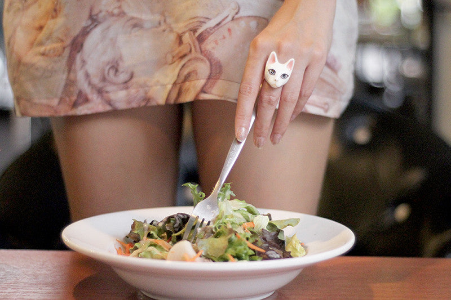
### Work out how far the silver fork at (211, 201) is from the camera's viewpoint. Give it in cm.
The camera is 68.9 cm from the silver fork at (211, 201).

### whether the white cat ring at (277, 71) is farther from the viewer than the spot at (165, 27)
no

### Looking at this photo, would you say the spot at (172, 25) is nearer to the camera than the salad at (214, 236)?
no

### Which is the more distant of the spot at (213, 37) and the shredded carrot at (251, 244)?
The spot at (213, 37) is more distant.

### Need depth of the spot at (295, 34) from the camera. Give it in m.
Somewhere near 0.714 m.

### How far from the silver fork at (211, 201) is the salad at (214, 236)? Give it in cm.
It's about 7.1 cm.

